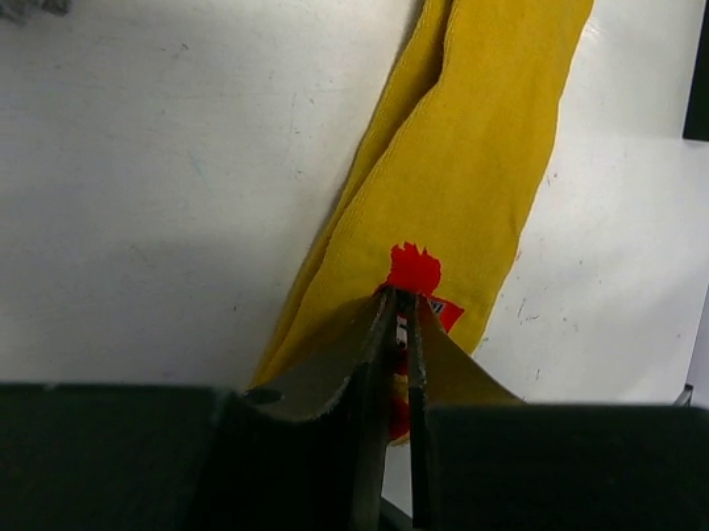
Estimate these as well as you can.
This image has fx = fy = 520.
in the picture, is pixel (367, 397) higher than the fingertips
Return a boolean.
False
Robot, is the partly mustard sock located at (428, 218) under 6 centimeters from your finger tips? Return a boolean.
True
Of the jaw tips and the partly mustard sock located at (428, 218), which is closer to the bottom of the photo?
The jaw tips
